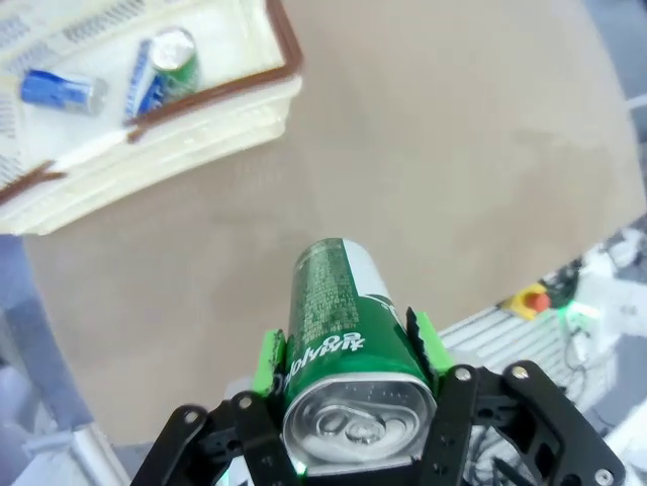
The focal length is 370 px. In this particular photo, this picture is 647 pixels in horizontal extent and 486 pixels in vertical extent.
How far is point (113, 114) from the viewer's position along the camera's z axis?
421 mm

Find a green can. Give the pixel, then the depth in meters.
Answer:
(344, 349), 0.110 meters

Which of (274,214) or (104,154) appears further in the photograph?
(274,214)

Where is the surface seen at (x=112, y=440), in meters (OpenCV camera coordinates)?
(-0.324, 0.293, 0.441)

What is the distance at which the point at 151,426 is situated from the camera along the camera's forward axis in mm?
452

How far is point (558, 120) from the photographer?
557 mm

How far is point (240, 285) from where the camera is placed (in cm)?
46.9

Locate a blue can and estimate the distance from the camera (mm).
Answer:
(60, 92), 360 mm

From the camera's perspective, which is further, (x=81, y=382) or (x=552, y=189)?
(x=552, y=189)

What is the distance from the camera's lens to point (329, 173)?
484 millimetres

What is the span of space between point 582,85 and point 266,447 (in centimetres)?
82.8

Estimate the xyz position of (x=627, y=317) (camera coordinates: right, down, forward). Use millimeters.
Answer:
(631, 142, 570)

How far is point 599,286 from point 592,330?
0.10 meters

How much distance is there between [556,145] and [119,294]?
75.0cm

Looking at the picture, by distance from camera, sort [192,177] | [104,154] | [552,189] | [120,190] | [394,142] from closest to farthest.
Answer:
[104,154] < [120,190] < [192,177] < [394,142] < [552,189]

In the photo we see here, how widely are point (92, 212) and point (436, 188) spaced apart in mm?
486

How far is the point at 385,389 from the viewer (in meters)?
0.10

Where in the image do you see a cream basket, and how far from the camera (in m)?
[182,128], 0.288 m

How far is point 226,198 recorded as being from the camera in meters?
0.46

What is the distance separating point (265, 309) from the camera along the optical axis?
0.48m

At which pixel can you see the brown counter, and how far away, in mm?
(425, 173), 510 mm
